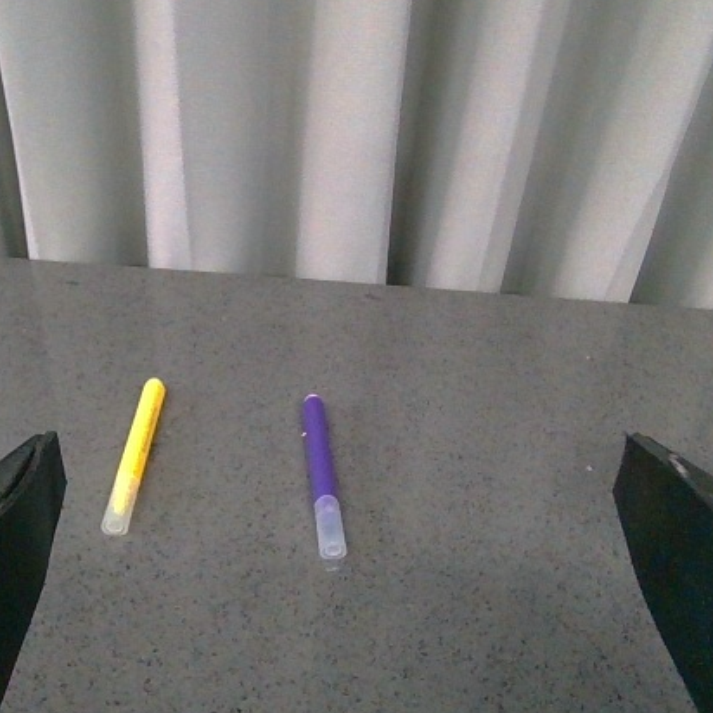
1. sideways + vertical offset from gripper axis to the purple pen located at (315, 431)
Right: 0.024 metres; down: 0.230 metres.
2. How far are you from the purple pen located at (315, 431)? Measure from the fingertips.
0.368 metres.
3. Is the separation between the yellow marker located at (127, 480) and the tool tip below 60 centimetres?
Yes.
